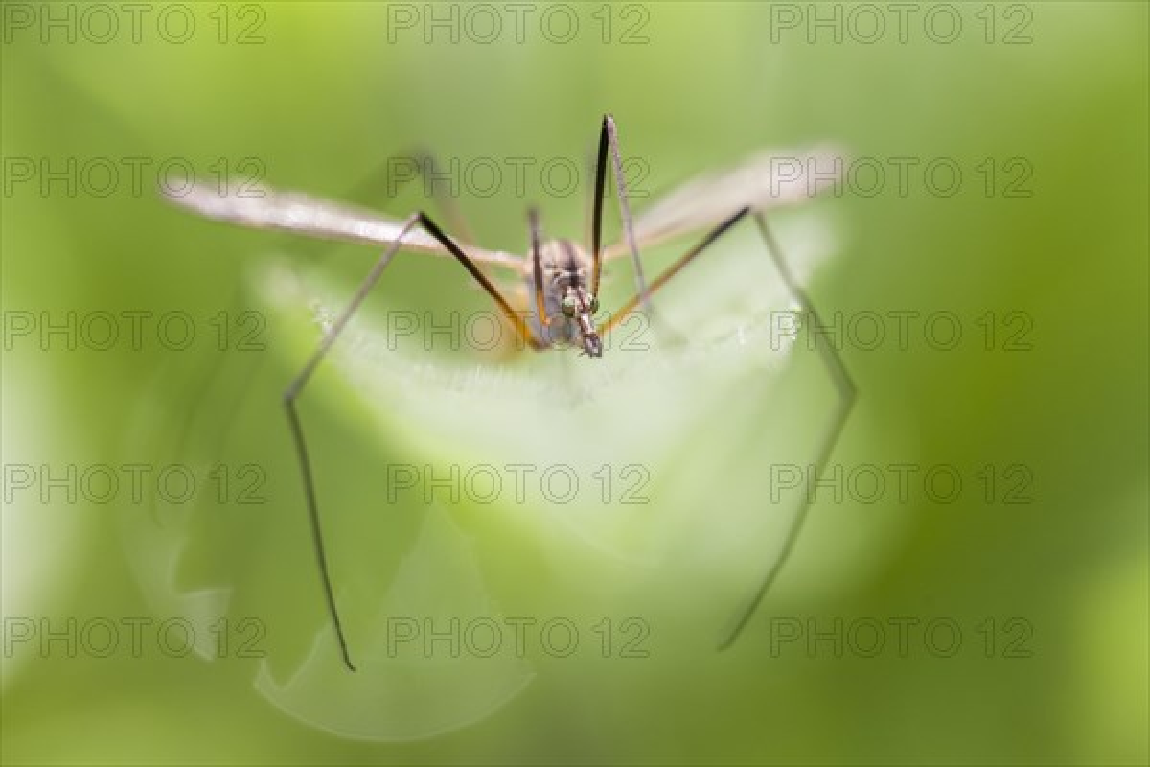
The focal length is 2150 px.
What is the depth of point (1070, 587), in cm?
11.1
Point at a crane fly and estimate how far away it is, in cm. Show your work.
Position in the image: (543, 277)
Endpoints: (175, 202), (784, 265)
Apparent span = sqrt((784 - 175)^2 + (265 - 202)^2) = 612 px
Physical span: about 3.3 cm
Distance from the camera = focal length * physical span / apparent span = 2150 * 3.3 / 612 = 11.6 cm
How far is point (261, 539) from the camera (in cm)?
11.8
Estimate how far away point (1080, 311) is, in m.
0.113
